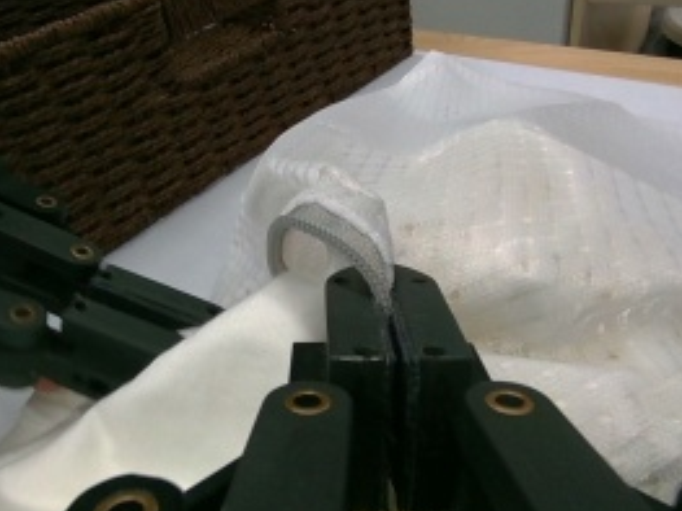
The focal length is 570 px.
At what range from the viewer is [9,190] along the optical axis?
0.146 metres

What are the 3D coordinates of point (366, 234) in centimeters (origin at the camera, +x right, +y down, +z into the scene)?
(0.5, -0.4, 10.8)

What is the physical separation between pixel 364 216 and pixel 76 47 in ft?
0.740

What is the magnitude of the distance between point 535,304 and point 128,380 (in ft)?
0.354

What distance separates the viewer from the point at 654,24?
5.498ft

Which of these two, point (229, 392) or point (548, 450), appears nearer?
point (548, 450)

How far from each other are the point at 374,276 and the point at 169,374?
4.9 cm

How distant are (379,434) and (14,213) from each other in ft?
0.369

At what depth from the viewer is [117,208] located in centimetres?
31.2

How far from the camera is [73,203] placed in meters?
0.292

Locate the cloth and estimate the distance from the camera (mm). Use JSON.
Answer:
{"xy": [169, 418], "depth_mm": 114}

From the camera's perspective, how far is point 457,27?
150.3 cm

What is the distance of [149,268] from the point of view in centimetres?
30.4

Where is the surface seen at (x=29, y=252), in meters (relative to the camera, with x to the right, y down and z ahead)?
(-0.076, -0.001, 0.136)

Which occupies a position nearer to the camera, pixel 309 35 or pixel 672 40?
pixel 309 35

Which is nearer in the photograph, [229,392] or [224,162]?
[229,392]

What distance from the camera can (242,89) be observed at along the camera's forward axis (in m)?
0.353

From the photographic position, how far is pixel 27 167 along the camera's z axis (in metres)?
0.271
